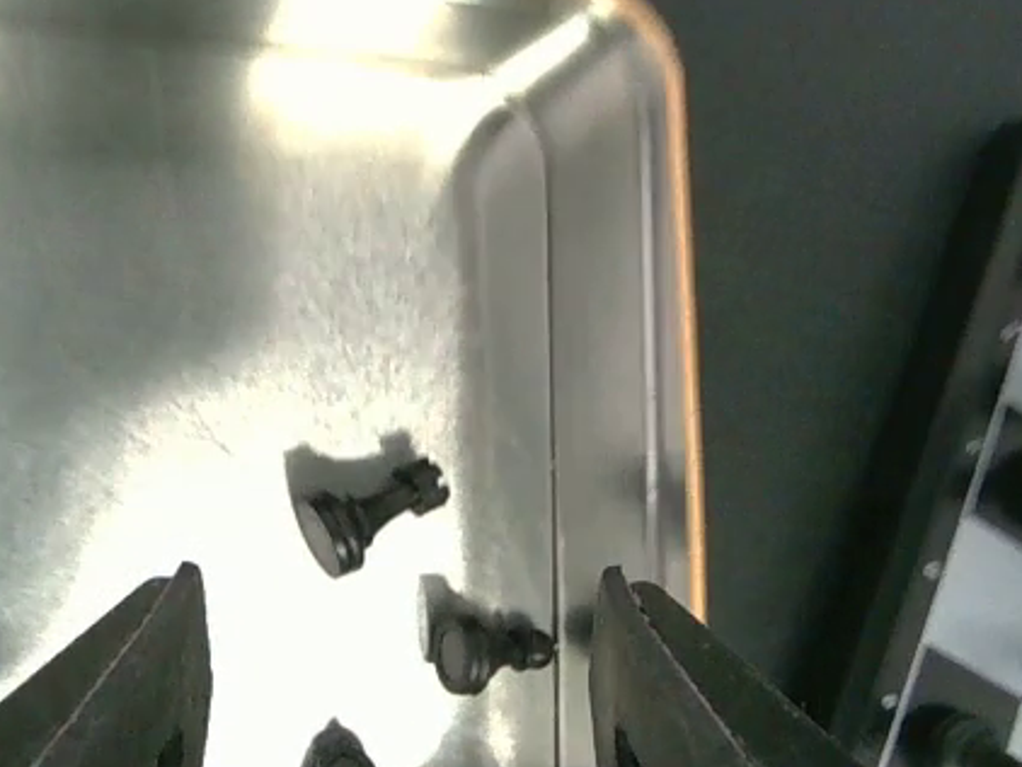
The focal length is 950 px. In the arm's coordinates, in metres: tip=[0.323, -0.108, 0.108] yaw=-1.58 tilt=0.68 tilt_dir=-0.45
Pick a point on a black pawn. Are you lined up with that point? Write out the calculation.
Black pawn: at (337, 526)
Going straight down, the gripper lands at: (248, 543)
Error right in the image ≈ 0.014 m
Error up in the image ≈ 0.004 m
Image right, in the arm's axes = (cos(yaw), sin(yaw)) = (cos(-1.58), sin(-1.58)) = (-0.009, -1.000)
Image up, in the arm's axes = (-sin(yaw), cos(yaw)) = (1.000, -0.009)
Move = error right × image right + error up × image up = 0.014 × (-0.009, -1.000) + 0.004 × (1.000, -0.009) = (0.004, -0.014) m
New position = tip + move = (0.323, -0.108) + (0.004, -0.014) = (0.327, -0.122) m
Length of the move = √(0.004² + (-0.014)²) = 0.015 m
Lined up (within 0.02 m)? 0.015 < 0.02, so yes
